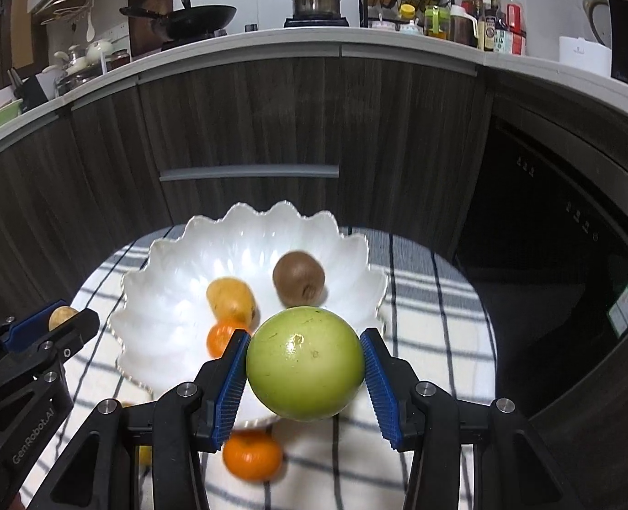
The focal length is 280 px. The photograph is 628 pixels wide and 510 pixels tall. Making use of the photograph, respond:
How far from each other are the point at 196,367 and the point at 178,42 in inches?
42.08

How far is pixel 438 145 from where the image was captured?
0.69 m

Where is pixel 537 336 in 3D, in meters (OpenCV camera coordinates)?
(0.440, 0.155, 0.406)

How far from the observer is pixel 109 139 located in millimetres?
726

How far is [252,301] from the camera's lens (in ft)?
0.95

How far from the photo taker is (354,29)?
50.3 cm

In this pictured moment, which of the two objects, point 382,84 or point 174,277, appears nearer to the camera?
point 174,277

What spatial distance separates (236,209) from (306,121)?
44.3 cm

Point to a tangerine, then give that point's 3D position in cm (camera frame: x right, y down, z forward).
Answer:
[253,455], at (-4.4, 15.0, 16.9)

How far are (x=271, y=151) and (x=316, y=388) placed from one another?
758mm

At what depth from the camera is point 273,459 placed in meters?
0.17

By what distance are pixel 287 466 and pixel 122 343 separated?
18.9 cm

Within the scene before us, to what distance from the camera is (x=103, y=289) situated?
34.6 centimetres

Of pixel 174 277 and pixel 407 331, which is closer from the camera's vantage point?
pixel 407 331

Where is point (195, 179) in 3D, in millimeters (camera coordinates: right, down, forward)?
(-373, -242, 818)

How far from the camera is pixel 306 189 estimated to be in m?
0.82

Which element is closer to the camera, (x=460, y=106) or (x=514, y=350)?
(x=514, y=350)

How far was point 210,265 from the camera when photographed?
1.170 feet
